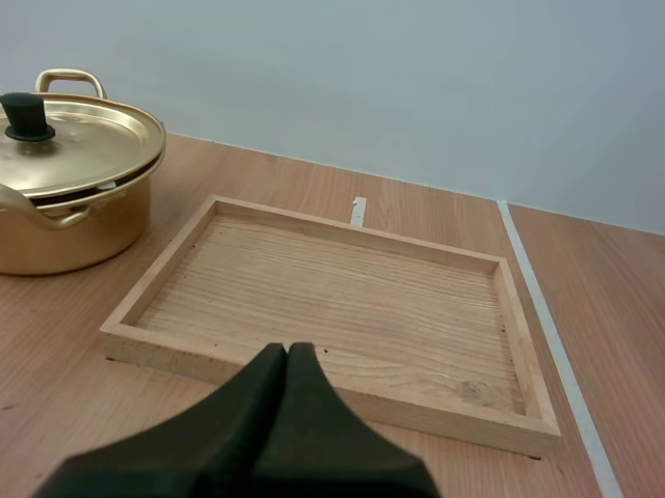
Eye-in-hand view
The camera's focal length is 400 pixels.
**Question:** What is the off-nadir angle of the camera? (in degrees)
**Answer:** 53

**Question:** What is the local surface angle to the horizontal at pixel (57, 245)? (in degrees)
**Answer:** 78

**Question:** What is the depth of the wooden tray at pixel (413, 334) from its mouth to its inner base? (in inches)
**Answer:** 0.6

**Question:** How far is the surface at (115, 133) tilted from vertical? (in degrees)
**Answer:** 80

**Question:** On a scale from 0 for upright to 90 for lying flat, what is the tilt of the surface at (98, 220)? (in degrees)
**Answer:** 12

